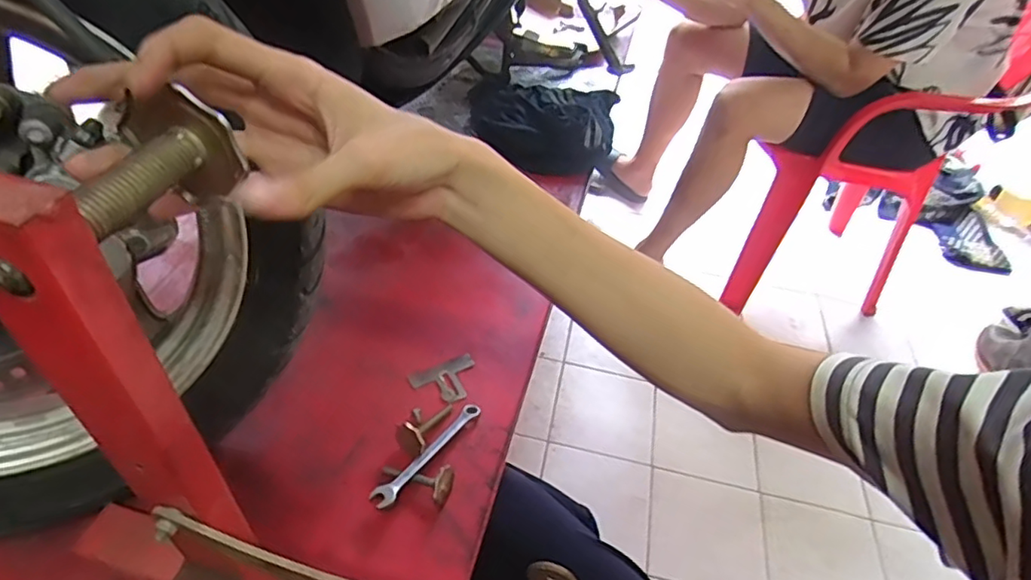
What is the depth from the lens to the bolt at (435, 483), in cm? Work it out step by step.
Edge pixels: (383, 467), (445, 504)
Real size across the view ≈ 6.3 cm
Size in pixels = √((445 - 383)² + (504 - 467)²) = 72 px
Focal length ≈ 580 px
Distance = focal length × real size / size in pixels = 580 × 6.3 / 72 = 50.8 cm
